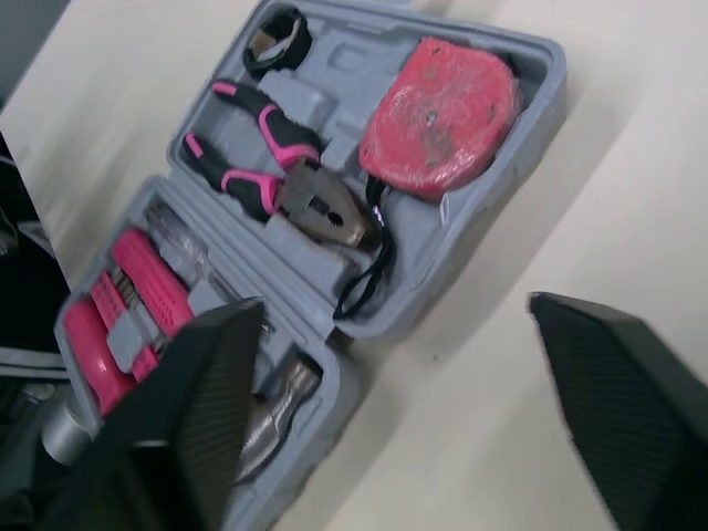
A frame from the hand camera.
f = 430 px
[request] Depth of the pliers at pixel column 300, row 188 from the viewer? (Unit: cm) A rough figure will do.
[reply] 20 cm from the camera.
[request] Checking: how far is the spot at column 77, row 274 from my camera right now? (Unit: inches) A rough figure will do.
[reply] 13 in from the camera.
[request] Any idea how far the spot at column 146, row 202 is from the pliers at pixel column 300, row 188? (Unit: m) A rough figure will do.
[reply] It comes to 0.13 m.
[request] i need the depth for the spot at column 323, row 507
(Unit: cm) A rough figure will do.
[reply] 16 cm from the camera.
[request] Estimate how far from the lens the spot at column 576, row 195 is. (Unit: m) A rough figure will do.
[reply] Depth: 0.14 m.
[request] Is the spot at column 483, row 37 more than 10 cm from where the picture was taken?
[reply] yes
